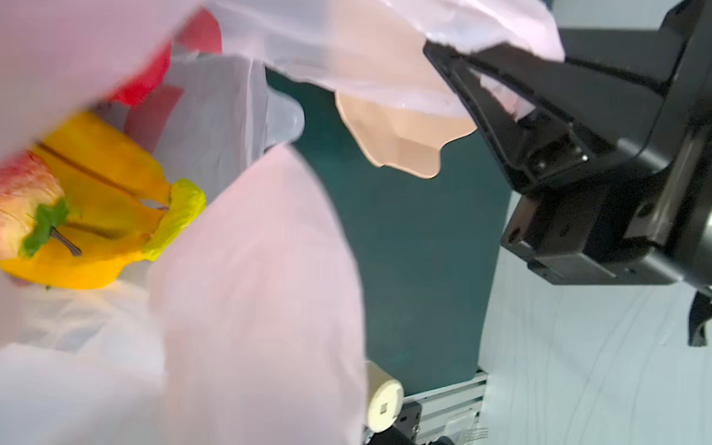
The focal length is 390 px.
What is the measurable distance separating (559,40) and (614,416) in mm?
656

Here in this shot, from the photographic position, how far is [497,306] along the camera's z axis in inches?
28.19

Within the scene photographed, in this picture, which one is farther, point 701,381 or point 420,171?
point 701,381

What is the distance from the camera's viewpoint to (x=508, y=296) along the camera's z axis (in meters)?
0.712

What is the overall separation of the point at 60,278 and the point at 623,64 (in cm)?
28.1

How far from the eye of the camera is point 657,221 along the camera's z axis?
139 mm

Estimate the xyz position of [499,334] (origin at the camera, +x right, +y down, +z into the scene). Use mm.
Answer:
(247, 184, 730)

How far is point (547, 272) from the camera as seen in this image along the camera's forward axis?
179 mm

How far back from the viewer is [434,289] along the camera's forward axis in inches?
22.74

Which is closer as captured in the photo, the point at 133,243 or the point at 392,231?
the point at 133,243

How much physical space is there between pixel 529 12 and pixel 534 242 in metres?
0.083

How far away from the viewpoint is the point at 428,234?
54.6 cm

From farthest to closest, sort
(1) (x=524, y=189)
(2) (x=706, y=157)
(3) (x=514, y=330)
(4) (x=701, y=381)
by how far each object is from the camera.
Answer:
(3) (x=514, y=330) → (4) (x=701, y=381) → (1) (x=524, y=189) → (2) (x=706, y=157)

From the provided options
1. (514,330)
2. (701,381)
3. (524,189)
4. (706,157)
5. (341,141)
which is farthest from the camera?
(514,330)

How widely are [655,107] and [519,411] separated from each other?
2.285 ft

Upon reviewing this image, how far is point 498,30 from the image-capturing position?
146 mm

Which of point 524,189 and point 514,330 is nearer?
point 524,189

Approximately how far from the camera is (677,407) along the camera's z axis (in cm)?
58.9

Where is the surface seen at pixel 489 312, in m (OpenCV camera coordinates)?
(0.225, 0.145, 0.712)

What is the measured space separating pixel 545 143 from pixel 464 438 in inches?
26.37

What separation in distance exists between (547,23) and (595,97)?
0.029m

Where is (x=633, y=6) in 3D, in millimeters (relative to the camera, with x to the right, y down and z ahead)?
(429, -317, 658)

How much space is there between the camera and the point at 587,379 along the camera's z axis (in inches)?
25.79
